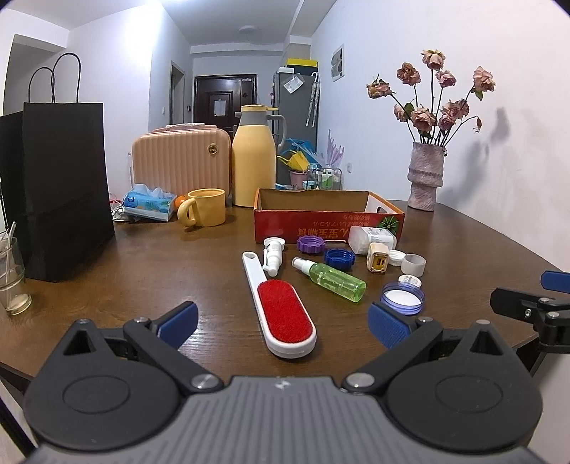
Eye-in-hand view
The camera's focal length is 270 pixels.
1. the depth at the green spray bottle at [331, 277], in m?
The depth is 0.382 metres.
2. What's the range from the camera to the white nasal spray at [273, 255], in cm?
Maybe 44.6 centimetres.
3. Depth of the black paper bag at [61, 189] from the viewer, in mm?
360 millimetres from the camera.
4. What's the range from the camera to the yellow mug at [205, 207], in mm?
Roughly 619 millimetres.
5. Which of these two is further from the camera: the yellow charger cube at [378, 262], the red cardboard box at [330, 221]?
The red cardboard box, it's more distant.
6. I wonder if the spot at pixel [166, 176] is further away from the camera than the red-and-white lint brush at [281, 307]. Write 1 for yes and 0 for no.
1
